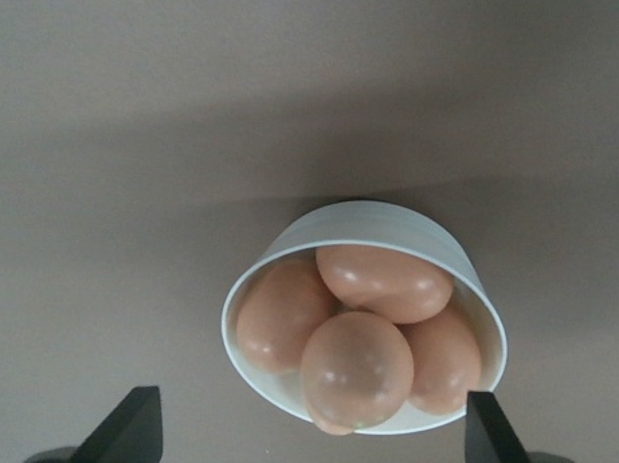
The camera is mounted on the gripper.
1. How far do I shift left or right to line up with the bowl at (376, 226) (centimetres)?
2.0 cm to the right.
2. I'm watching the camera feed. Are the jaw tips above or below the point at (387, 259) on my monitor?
Below.
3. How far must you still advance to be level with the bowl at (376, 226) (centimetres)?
About 3.9 cm.
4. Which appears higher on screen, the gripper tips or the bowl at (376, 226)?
The bowl at (376, 226).
